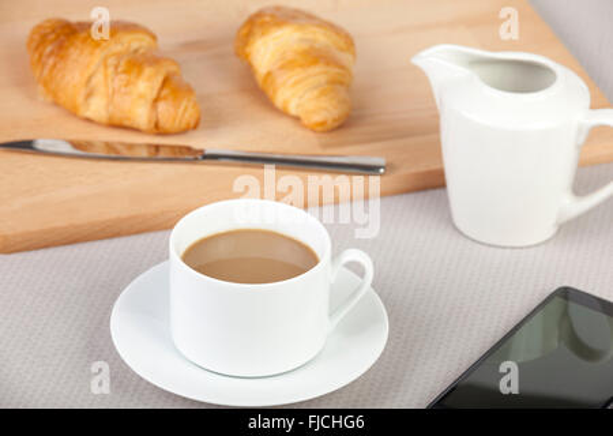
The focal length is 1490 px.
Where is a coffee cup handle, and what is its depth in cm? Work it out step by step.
Pixel: (358, 290)
Edges: (330, 331), (360, 250)
Span in the image = √((360 − 330)² + (331 − 250)²) = 86 px
Physical span ≈ 4.7 cm
Depth = focal length × physical span ÷ span in the image = 1490 × 4.7 ÷ 86 = 81.4 cm
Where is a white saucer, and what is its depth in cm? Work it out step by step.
Pixel: (247, 393)
Edges: (113, 341), (378, 354)
Span in the image = √((378 − 113)² + (354 − 341)²) = 265 px
Physical span ≈ 14.1 cm
Depth = focal length × physical span ÷ span in the image = 1490 × 14.1 ÷ 265 = 79.3 cm
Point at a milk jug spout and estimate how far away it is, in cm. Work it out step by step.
Pixel: (447, 64)
Edges: (424, 71), (486, 52)
Span in the image = √((486 − 424)² + (71 − 52)²) = 65 px
Physical span ≈ 4.0 cm
Depth = focal length × physical span ÷ span in the image = 1490 × 4.0 ÷ 65 = 91.7 cm
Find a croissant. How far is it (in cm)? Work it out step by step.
Pixel: (112, 76)
Edges: (27, 41), (199, 113)
Span in the image = √((199 − 27)² + (113 − 41)²) = 186 px
Physical span ≈ 12.8 cm
Depth = focal length × physical span ÷ span in the image = 1490 × 12.8 ÷ 186 = 102.5 cm
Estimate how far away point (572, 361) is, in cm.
81.4
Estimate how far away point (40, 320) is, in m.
0.85
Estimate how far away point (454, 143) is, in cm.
90.4
